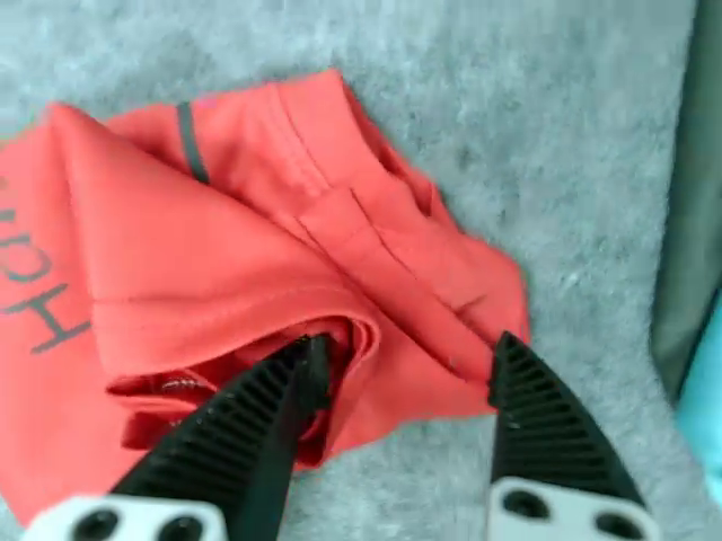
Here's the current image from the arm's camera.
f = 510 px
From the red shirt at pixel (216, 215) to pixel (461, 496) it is 6 inches.
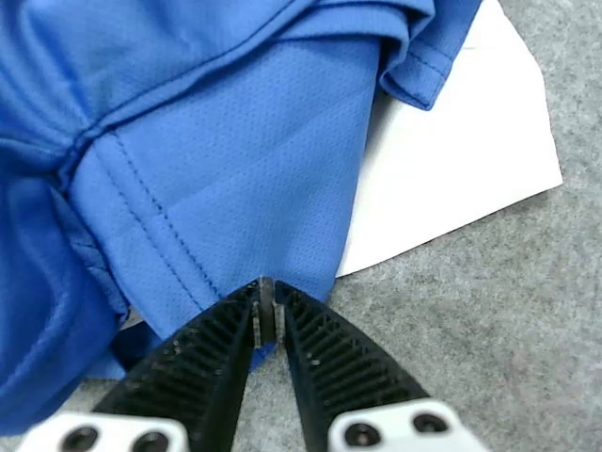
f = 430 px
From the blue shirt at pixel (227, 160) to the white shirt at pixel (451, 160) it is 3 inches.
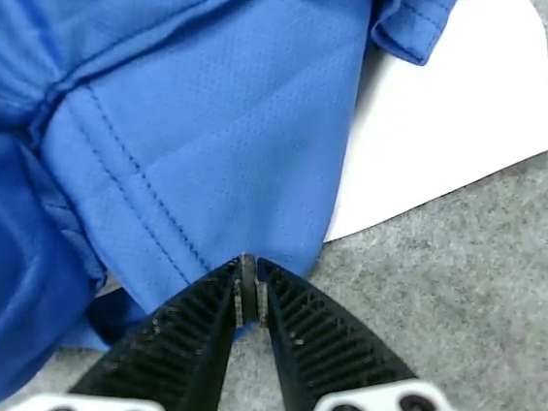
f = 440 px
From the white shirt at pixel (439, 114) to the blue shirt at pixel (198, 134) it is 3 inches.
